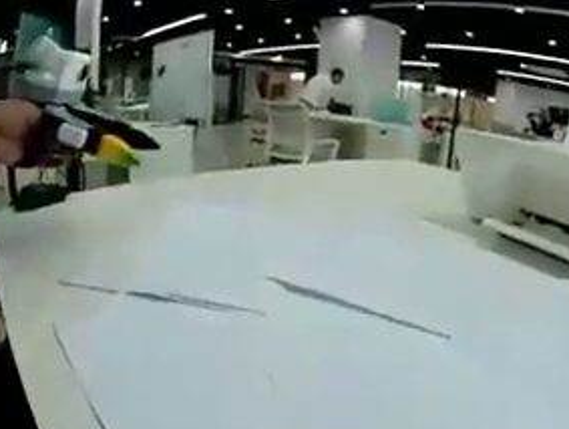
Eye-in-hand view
Estimate the distance from the camera to the spot at pixel (27,297). Depth: 0.32 m.
What's nearer the camera in this picture, the spot at pixel (413,51) or the spot at pixel (35,379)? the spot at pixel (35,379)
What's the range from the camera to the spot at pixel (238,81)? Estimated at 5.45 m.
The spot at pixel (314,95) — depth? Somewhere near 5.72 m.
Range to the spot at pixel (135,168)? 2.16 m.
